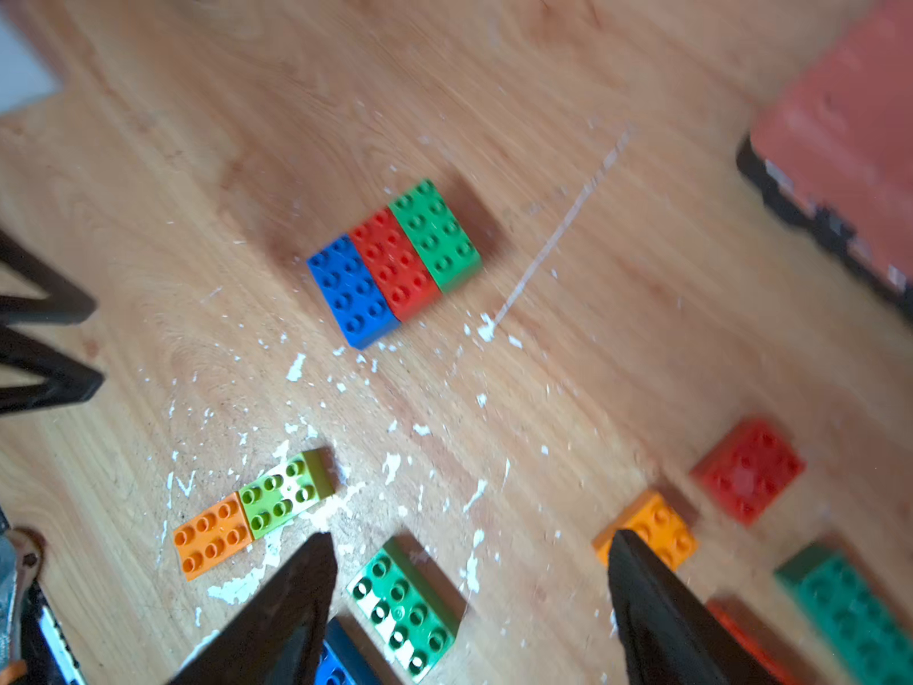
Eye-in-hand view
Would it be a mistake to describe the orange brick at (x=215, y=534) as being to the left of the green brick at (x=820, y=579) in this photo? no
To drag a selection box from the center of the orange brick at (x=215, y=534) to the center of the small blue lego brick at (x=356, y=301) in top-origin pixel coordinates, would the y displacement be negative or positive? negative
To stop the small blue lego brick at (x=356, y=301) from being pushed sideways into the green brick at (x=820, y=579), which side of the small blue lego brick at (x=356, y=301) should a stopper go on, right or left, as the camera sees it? right
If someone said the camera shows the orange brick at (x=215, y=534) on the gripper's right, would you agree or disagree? disagree
